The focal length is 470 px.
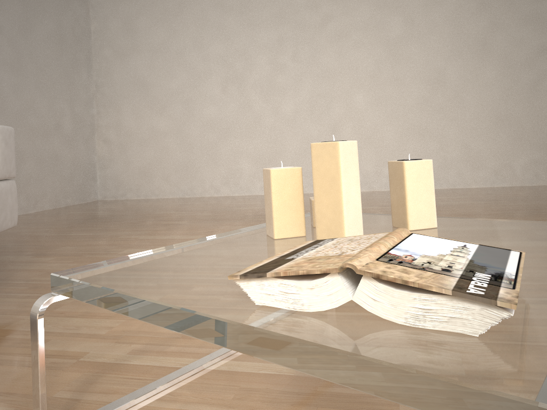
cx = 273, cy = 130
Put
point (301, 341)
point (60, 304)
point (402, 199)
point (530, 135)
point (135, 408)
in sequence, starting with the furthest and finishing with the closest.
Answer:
point (530, 135) → point (60, 304) → point (402, 199) → point (135, 408) → point (301, 341)

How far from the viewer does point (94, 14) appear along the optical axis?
522 centimetres

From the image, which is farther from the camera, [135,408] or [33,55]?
[33,55]

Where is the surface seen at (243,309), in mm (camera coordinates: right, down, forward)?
(-33, 196, 511)

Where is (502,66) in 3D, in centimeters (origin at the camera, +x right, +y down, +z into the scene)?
(202, -56, 411)

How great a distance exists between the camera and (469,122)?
4.17 m

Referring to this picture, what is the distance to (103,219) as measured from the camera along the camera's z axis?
3399 mm

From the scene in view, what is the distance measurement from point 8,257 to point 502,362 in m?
2.34

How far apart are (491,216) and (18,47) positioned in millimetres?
4024

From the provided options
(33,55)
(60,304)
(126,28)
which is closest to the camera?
(60,304)

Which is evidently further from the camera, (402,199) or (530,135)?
(530,135)

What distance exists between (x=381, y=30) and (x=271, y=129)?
4.63ft

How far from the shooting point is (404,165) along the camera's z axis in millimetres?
920

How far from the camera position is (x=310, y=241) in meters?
0.69

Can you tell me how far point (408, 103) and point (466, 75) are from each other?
0.56m

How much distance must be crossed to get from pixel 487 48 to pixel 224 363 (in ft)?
13.0

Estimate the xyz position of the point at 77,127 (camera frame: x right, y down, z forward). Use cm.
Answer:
(-205, -3, 489)

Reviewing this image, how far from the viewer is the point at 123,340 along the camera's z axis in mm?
1095

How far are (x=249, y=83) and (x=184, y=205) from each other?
142 cm

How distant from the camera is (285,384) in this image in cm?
84

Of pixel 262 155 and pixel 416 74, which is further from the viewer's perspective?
pixel 262 155

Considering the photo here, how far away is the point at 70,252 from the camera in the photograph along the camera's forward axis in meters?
2.22

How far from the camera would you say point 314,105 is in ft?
14.9
